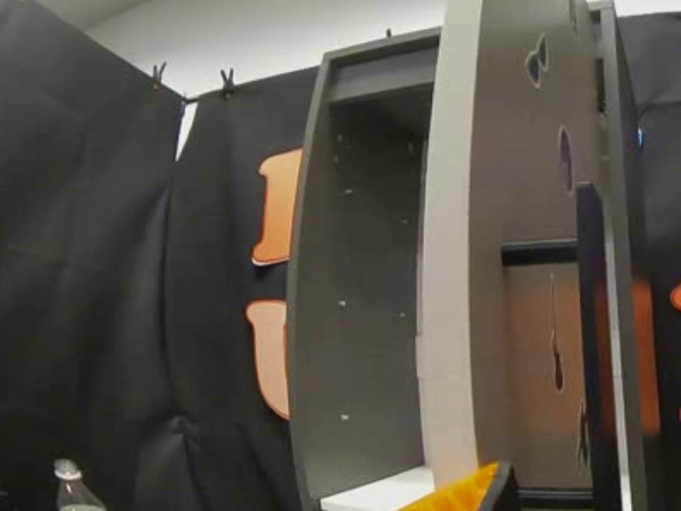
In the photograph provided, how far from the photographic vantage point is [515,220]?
14.9cm

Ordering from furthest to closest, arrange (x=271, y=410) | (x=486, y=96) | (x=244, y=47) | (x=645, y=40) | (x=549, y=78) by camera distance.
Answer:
(x=244, y=47) → (x=271, y=410) → (x=645, y=40) → (x=549, y=78) → (x=486, y=96)

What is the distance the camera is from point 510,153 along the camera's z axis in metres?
0.147

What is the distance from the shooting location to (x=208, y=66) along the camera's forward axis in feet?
5.835

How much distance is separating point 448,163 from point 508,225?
0.034 metres

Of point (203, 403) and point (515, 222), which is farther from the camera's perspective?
point (203, 403)

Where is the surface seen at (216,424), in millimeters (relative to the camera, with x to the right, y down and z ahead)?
(-266, 346, 997)

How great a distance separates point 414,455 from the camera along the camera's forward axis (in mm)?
585

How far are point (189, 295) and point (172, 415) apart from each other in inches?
10.58

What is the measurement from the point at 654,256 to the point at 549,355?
1.818 ft

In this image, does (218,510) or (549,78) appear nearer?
(549,78)

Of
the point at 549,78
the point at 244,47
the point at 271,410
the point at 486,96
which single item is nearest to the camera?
the point at 486,96

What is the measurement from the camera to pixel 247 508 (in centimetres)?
97.1

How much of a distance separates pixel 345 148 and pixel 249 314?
52.2 centimetres

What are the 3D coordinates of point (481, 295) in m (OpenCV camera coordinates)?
(0.031, 0.010, 0.121)

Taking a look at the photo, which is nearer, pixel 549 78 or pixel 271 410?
pixel 549 78

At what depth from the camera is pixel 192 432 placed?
3.354 ft

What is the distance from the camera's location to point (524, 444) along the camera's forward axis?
0.138 metres

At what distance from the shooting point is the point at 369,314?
1.816 ft

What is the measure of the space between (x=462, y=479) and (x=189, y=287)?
990mm

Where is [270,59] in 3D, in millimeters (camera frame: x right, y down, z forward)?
(-265, -647, 1609)

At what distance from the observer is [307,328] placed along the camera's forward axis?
0.489 m

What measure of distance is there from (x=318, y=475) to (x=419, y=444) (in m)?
0.170
